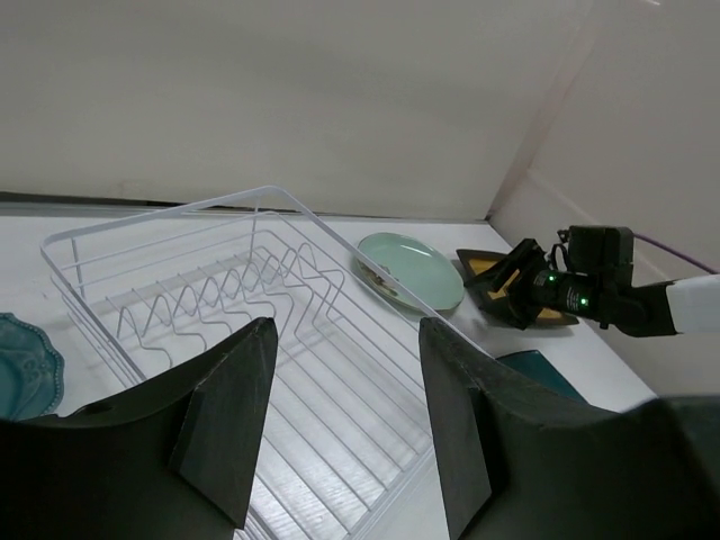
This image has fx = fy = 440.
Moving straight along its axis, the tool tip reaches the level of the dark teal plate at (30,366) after 4 inches.
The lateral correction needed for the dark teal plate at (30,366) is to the left.
